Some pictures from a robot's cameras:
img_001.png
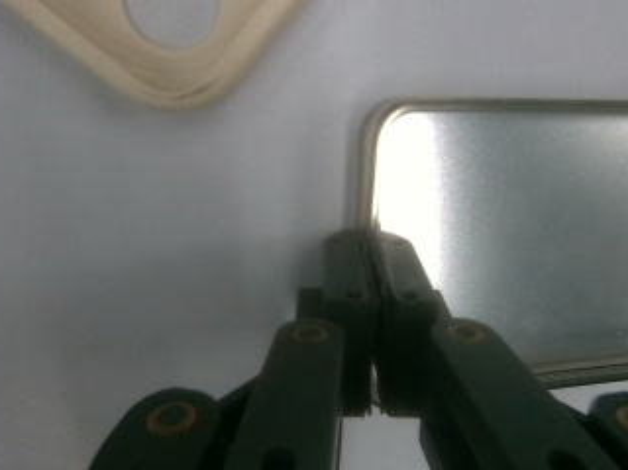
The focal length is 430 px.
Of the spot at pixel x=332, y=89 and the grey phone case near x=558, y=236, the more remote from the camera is the grey phone case near x=558, y=236.
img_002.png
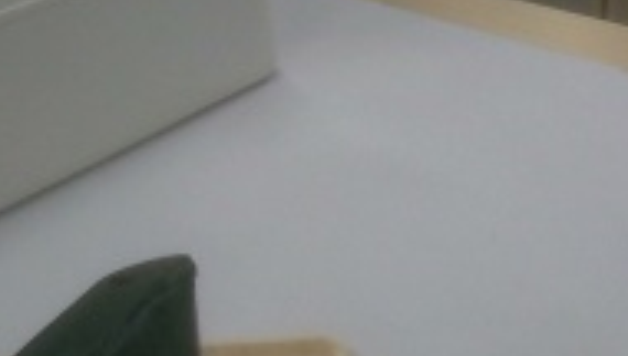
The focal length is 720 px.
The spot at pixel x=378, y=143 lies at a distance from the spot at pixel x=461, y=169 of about 5 centimetres.
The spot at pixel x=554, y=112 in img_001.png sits 11 centimetres from the camera.
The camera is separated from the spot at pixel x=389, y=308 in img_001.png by 7 centimetres.
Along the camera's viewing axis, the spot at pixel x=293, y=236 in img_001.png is 10 centimetres out.
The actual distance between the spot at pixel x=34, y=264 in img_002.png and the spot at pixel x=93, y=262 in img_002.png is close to 3 centimetres.
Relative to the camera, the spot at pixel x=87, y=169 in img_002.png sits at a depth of 41 centimetres.
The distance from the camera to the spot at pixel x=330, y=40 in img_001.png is 9 centimetres.
